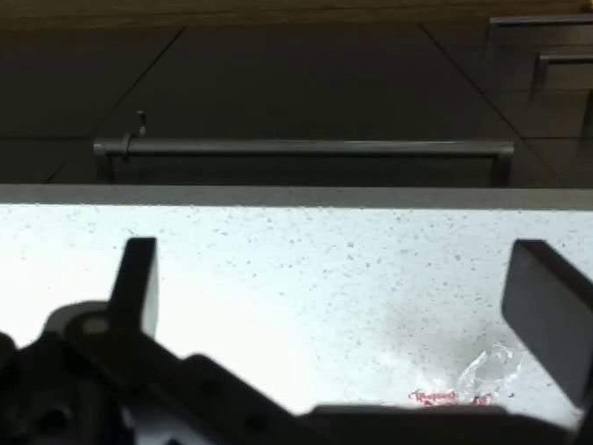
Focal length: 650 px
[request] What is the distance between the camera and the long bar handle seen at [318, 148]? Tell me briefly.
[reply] I'd say 524 millimetres.
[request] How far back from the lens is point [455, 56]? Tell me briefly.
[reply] Roughly 925 millimetres.
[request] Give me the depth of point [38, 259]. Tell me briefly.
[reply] About 479 millimetres from the camera.
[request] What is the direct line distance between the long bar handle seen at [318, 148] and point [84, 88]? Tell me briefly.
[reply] Roughly 404 millimetres in a straight line.
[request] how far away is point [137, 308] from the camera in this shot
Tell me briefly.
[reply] Somewhere near 124 millimetres.
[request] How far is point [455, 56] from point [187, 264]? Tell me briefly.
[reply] Best guess: 595 millimetres.
